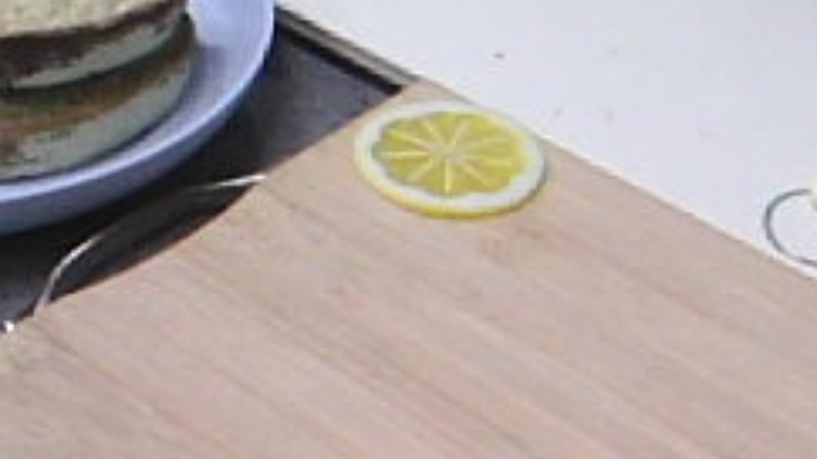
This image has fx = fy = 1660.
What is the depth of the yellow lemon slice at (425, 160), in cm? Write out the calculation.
Physical size ~ 5.8 cm
Edges: (356, 160), (545, 160)
Size in the image = 545 - 356 = 189 px
Distance = focal length * physical size / size in the image = 1660 * 5.8 / 189 = 50.9 cm
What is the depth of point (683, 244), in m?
0.489
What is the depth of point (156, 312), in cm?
44.3
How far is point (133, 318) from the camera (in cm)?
44.0
